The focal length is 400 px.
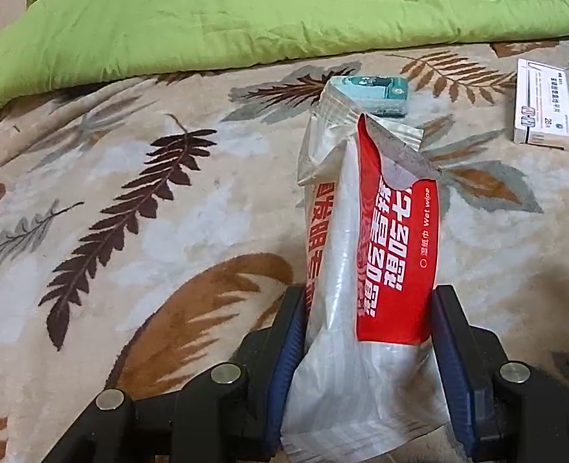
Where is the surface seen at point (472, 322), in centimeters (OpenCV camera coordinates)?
(8.5, 4.4, 16.8)

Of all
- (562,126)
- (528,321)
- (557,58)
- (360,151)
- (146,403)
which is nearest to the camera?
(146,403)

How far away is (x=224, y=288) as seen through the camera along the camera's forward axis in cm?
21.7

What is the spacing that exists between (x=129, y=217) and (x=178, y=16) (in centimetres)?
32.8

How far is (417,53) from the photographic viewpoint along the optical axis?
0.44 metres

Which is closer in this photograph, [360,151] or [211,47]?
[360,151]

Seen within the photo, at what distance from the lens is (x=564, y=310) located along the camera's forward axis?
0.509ft

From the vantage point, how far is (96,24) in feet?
1.53

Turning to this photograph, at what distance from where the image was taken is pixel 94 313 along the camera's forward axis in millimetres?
211

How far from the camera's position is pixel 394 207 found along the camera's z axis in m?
0.12

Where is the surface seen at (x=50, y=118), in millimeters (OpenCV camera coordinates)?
(-323, -137, 456)

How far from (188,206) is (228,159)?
0.06m

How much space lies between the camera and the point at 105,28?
1.529 feet

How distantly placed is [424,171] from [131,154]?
0.906 feet

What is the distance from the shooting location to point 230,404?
7.7 cm

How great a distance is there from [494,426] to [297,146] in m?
0.27

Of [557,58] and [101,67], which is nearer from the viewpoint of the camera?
[557,58]

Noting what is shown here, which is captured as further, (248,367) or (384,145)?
(384,145)

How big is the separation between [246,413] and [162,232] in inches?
7.97

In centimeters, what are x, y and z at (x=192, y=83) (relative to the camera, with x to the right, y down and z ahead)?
(-12.1, -17.9, 46.7)

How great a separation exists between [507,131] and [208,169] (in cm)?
24.7

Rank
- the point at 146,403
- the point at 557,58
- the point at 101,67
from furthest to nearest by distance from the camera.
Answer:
1. the point at 101,67
2. the point at 557,58
3. the point at 146,403

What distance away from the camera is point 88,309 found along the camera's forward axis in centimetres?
21.3
